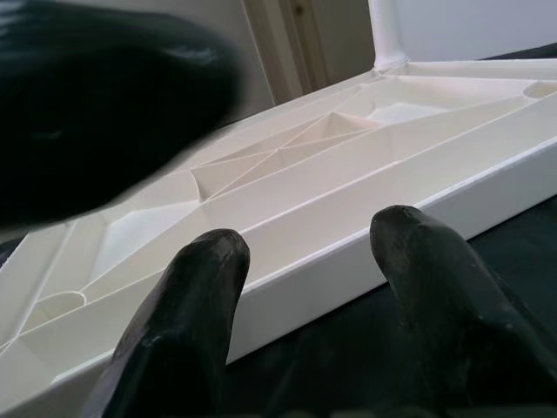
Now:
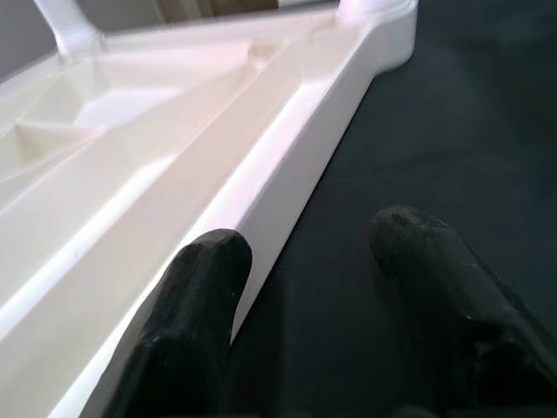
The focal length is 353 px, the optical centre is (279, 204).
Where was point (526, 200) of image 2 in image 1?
out of view
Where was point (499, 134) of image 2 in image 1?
out of view
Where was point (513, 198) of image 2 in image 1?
out of view
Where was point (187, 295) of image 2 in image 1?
on the gripper
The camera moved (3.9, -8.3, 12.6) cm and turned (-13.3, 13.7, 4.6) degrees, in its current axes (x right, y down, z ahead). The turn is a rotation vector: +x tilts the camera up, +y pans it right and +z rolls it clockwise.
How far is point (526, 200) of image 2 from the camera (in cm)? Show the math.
Same point in image 1: out of view, so can't triangulate
Depth by eye ≈ 12.6 cm
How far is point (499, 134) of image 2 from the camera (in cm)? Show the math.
Same point in image 1: out of view, so can't triangulate
Depth by eye ≈ 15.8 cm
